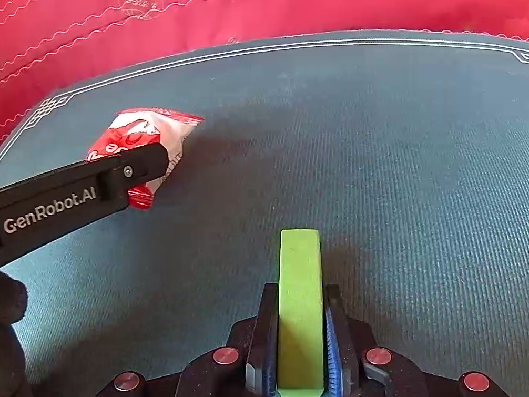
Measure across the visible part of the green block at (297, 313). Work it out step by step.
Physical size ≈ 1.4 cm
Edge pixels: (278, 313), (322, 314)
Size in the image = √((322 − 278)² + (314 − 313)²) = 44 px
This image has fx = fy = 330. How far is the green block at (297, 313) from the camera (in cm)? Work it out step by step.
Depth = focal length × physical size ÷ size in the image = 330 × 1.4 ÷ 44 = 10.5 cm
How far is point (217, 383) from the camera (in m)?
0.066
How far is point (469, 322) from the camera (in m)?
0.117
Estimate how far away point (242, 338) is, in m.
0.088
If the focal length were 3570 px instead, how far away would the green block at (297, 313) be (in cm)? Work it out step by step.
Depth = focal length × physical size ÷ size in the image = 3570 × 1.4 ÷ 44 = 113.6 cm
